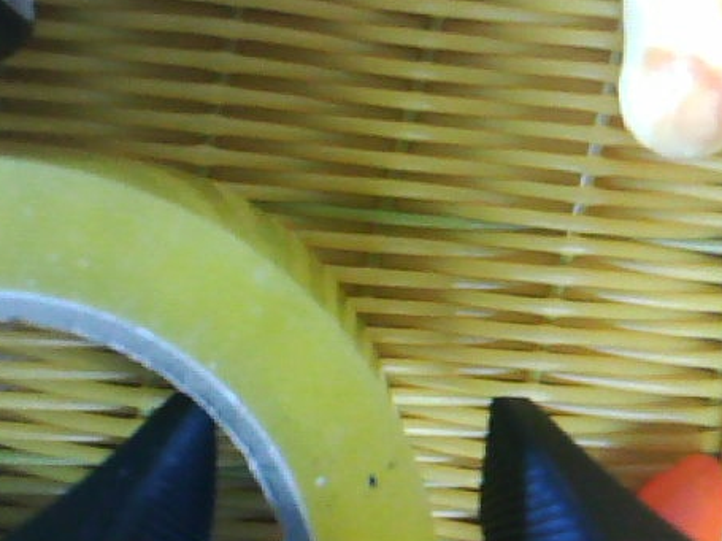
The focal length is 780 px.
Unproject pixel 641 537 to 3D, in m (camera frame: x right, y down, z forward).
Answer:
(0.027, 0.025, 0.075)

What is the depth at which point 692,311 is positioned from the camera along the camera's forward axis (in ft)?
0.496

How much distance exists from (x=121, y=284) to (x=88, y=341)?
0.181 ft

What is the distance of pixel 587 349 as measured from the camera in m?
0.151

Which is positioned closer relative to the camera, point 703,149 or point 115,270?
point 115,270

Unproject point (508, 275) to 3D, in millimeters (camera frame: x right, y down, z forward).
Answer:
(28, 1, 148)

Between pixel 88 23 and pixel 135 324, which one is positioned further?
pixel 88 23

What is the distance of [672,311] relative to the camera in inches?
5.95

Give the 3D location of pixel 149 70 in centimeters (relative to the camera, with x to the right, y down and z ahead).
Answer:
(-3.7, -3.5, 13.6)

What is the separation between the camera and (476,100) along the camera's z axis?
0.467 ft

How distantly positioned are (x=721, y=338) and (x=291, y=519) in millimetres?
95

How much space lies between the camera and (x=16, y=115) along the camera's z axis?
135 mm

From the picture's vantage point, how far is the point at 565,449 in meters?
0.092

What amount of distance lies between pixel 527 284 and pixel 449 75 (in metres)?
0.042

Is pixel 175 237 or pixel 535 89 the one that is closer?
pixel 175 237

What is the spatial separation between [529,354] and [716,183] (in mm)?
48

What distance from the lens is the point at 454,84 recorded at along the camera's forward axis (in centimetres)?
14.2

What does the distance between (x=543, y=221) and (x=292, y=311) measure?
0.070m

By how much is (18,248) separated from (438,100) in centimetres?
7.9

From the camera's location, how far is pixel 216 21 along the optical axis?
135mm

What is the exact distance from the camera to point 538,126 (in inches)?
5.66
